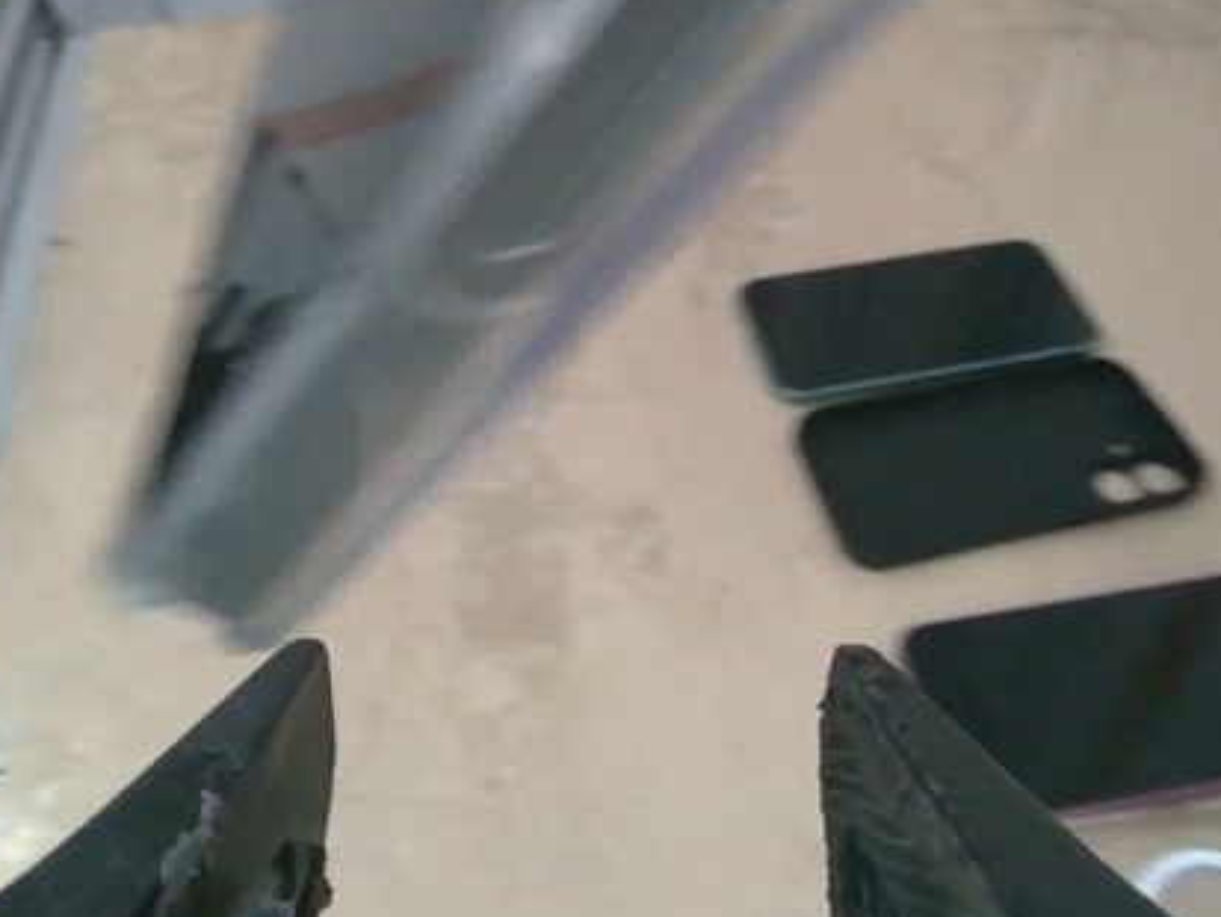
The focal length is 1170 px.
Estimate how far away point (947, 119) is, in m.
0.626
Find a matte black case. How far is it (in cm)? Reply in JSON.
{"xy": [994, 459], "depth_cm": 45.9}
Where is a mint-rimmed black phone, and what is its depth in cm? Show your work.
Pixel: (920, 317)
Edges: (757, 347), (1073, 299)
Apparent span = sqrt((1073 - 757)^2 + (347 - 299)^2) = 320 px
True span: about 14.5 cm
Distance = focal length * true span / apparent span = 1170 * 14.5 / 320 = 53.0 cm
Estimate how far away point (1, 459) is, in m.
0.462
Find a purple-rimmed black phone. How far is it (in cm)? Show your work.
Pixel: (1142, 687)
Edges: (1127, 594), (1161, 795)
Apparent span = sqrt((1161 - 1127)^2 + (795 - 594)^2) = 204 px
True span: about 7.0 cm
Distance = focal length * true span / apparent span = 1170 * 7.0 / 204 = 40.1 cm
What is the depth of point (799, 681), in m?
0.397
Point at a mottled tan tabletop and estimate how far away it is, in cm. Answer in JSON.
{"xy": [610, 616], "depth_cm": 41.4}
